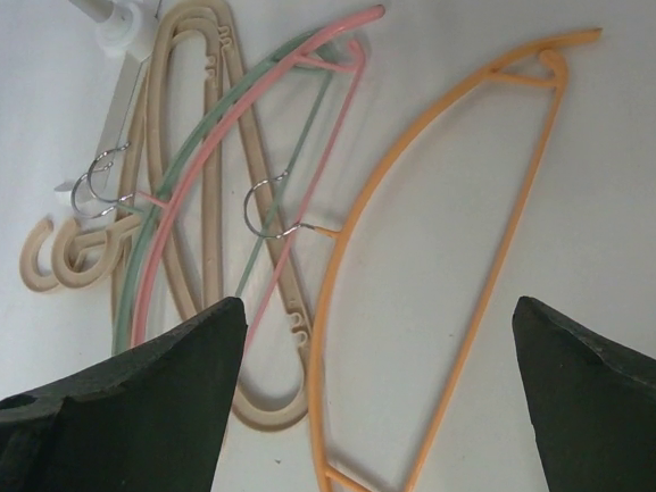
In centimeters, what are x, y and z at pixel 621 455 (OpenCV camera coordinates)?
(5.0, 3.5, 7.7)

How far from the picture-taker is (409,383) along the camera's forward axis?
327 mm

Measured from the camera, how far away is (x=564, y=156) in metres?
0.321

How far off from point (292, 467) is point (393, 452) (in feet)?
0.248

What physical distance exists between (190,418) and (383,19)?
388mm

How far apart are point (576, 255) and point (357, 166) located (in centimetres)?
17.6

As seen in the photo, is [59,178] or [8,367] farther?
[59,178]

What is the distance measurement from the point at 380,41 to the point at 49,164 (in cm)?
36.4

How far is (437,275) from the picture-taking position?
13.32 inches

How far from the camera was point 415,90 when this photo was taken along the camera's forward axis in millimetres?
383

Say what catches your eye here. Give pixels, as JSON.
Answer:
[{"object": "orange hanger", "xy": [337, 319]}]

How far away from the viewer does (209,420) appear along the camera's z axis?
12.1 cm

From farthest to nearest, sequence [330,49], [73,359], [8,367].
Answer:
[8,367], [73,359], [330,49]

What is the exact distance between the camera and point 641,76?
313 mm

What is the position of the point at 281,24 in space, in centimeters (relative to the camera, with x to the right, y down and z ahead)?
(-4.1, -20.4, 45.8)

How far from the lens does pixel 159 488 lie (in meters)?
0.095

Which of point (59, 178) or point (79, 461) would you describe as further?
point (59, 178)

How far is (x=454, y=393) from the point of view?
0.314 m
